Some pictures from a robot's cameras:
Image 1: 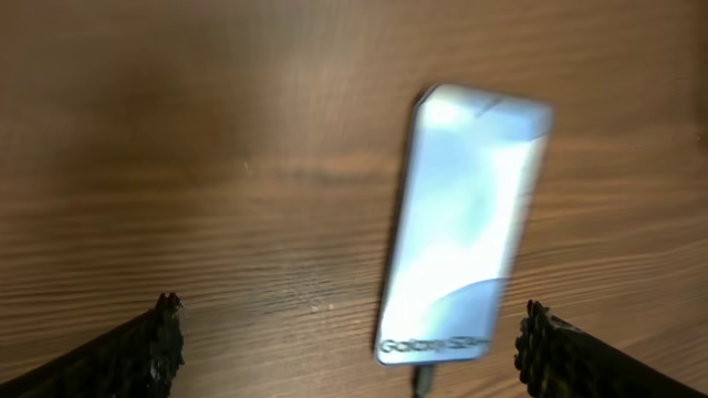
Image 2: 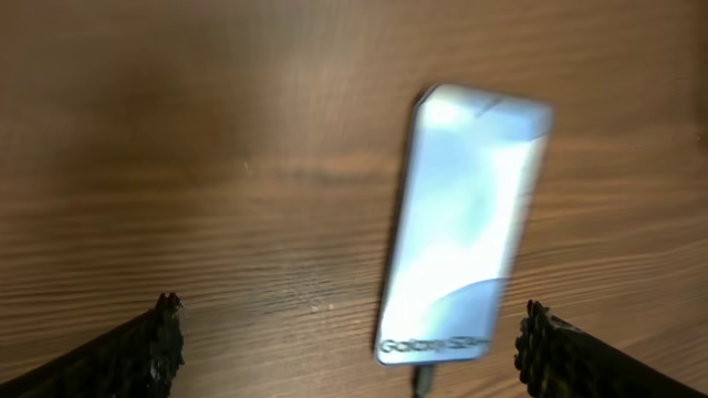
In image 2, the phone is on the right.
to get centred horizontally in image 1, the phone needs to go left.
